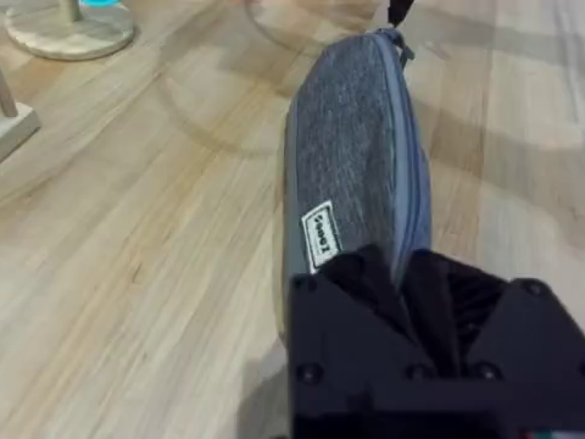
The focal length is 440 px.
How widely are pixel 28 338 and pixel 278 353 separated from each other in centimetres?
12.5

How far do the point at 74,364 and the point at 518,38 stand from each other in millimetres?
566

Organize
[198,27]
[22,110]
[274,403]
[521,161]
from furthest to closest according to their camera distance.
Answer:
[198,27], [521,161], [22,110], [274,403]

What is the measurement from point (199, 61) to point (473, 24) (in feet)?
1.116

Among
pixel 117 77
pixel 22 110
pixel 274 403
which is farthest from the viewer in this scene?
pixel 117 77

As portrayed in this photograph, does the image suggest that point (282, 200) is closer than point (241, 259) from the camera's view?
No

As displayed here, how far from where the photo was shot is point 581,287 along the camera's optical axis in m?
0.303

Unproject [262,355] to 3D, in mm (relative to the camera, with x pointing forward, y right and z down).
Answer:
(233, -16, 72)

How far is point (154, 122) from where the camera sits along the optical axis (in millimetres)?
328

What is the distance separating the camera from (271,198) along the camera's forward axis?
302mm

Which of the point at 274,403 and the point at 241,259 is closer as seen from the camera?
the point at 274,403

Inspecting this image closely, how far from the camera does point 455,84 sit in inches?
17.27

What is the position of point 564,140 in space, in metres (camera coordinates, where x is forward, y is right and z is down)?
(0.412, 0.250, -0.072)

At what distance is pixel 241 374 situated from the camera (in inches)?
8.83

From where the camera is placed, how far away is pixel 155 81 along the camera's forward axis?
35.8 cm

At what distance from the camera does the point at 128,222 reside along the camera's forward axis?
269mm

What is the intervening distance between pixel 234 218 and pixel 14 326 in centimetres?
13.3

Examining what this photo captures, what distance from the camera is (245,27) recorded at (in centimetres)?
43.4

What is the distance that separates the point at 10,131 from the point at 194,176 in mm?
117

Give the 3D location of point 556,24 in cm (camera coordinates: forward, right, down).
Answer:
(57.4, 33.6, -24.8)

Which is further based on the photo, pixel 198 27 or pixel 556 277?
pixel 198 27

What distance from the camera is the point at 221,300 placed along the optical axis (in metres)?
0.248

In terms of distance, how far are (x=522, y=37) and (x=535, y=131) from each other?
0.185m
